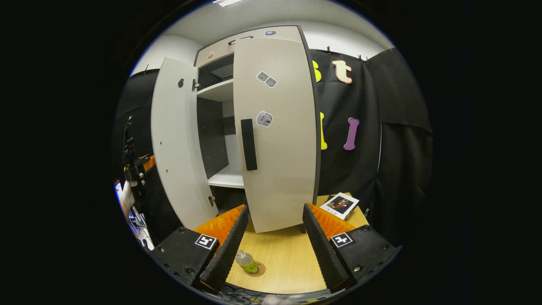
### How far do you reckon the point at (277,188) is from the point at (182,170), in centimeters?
approx 42.9 cm

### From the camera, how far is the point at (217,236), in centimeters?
Looks like 8.1 cm.

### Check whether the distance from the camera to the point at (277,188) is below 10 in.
No.

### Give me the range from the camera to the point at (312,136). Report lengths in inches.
The point at (312,136) sits about 15.5 in away.

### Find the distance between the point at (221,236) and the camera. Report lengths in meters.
0.082 m from the camera.

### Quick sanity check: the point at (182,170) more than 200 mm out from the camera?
Yes.

